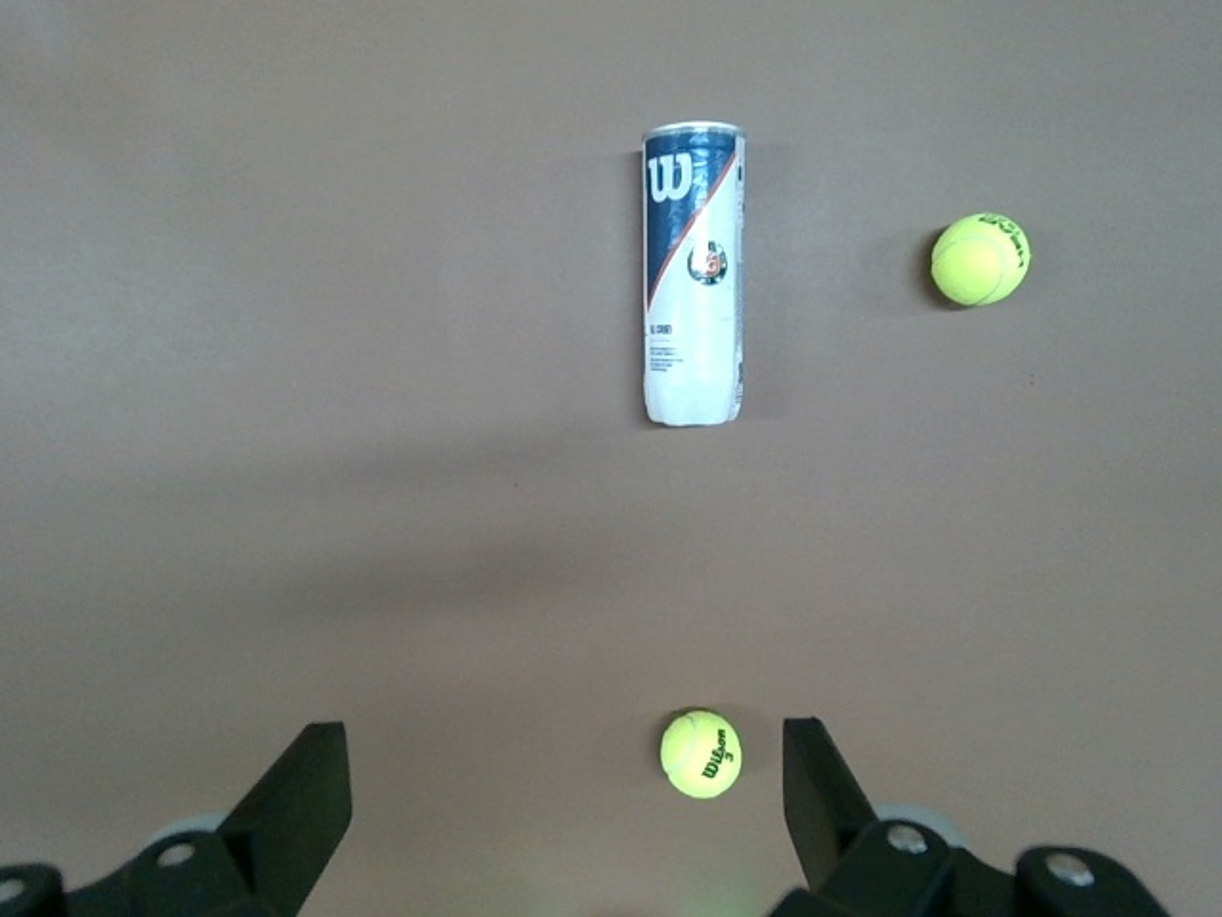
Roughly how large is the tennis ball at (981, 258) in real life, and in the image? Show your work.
Actual size ≈ 6.3 cm
Opposite edges: (981, 214), (981, 302)
Size in pixels = 302 − 214 = 88 px
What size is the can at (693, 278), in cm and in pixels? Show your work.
Actual size ≈ 20.8 cm
Opposite edges: (693, 123), (693, 425)
Size in pixels = 425 − 123 = 302 px
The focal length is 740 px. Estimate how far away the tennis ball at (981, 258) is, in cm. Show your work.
Depth = focal length × actual size / size in pixels = 740 × 6.3 / 88 = 53.0 cm
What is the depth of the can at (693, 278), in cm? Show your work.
Depth = focal length × actual size / size in pixels = 740 × 20.8 / 302 = 51.0 cm
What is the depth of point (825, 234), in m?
0.58
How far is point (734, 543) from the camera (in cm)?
62.7
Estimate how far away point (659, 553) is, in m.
0.63
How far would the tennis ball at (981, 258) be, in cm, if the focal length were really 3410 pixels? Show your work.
Depth = focal length × actual size / size in pixels = 3410 × 6.3 / 88 = 244.1 cm
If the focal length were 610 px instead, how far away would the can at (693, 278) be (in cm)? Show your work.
Depth = focal length × actual size / size in pixels = 610 × 20.8 / 302 = 42.0 cm
